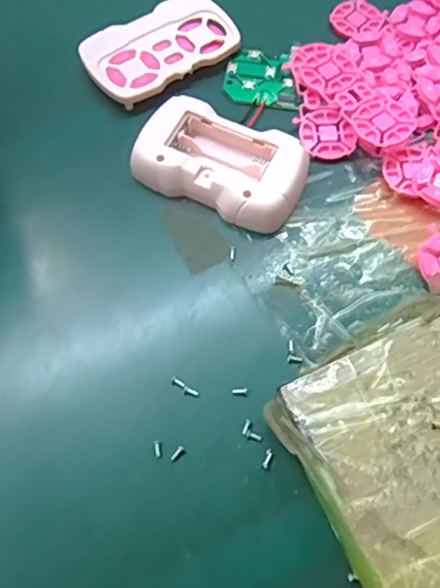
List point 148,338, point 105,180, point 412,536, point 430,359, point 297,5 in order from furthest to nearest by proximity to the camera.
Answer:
point 297,5 → point 105,180 → point 148,338 → point 430,359 → point 412,536

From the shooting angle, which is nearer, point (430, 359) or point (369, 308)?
point (430, 359)

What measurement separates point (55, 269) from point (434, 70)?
23.7cm

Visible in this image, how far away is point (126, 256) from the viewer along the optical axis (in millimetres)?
274

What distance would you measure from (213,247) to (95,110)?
113 mm

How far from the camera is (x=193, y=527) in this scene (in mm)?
218

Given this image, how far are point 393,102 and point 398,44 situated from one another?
0.058 meters

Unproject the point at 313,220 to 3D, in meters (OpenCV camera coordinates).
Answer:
(0.048, -0.037, 0.279)

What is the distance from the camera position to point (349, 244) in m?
0.273

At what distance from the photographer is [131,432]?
232 mm

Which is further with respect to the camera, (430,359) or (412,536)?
(430,359)

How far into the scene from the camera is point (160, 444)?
0.231 meters

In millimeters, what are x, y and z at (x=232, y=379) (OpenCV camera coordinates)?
(5, 38, 242)

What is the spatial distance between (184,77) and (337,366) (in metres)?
0.189

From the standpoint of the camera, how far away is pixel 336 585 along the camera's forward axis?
209 mm

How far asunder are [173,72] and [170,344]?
15.9 centimetres

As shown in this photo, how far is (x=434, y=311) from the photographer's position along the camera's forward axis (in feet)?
0.763

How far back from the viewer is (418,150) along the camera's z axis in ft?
0.963

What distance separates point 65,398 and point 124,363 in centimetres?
2.9

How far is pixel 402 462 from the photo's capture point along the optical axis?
0.206 m

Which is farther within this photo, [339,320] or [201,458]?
[339,320]

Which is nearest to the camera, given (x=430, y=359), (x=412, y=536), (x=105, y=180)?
(x=412, y=536)

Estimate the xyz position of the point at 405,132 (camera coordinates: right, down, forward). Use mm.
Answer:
(97, -84, 282)
